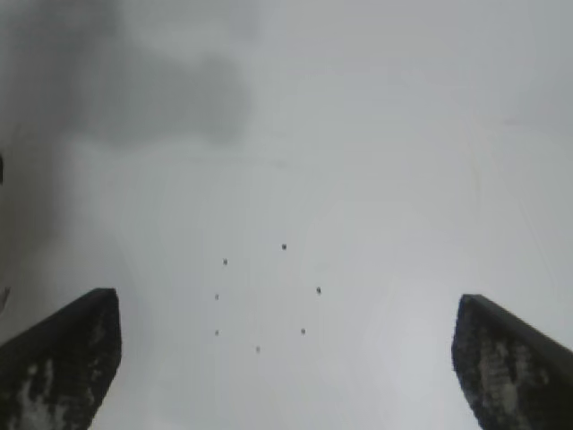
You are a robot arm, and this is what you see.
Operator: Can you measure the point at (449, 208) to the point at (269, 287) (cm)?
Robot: 16.1
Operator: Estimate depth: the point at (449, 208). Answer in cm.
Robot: 37.5
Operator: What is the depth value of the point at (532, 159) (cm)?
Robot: 37.4
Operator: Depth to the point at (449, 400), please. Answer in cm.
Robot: 36.6
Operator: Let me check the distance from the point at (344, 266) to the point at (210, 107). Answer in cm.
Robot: 17.1
